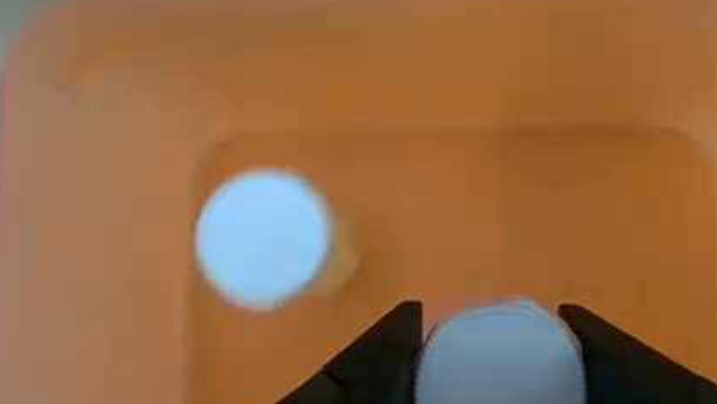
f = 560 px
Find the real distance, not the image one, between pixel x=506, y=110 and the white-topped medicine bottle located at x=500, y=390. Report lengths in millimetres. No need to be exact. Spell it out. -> One hundred six millimetres.
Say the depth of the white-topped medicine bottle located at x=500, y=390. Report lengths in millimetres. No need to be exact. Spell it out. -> Eighty-one millimetres.
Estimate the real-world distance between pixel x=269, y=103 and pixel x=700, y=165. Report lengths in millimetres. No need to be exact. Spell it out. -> One hundred thirty-five millimetres.
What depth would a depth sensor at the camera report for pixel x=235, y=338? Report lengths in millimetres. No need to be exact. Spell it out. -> One hundred seventy-six millimetres.
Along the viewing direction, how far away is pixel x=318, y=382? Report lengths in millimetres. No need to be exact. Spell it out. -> Seventy-three millimetres.
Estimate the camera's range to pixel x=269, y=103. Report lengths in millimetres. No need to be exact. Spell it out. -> One hundred seventy-one millimetres.
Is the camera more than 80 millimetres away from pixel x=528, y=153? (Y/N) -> Y.
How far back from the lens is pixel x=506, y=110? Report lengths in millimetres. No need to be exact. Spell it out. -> One hundred sixty-seven millimetres.
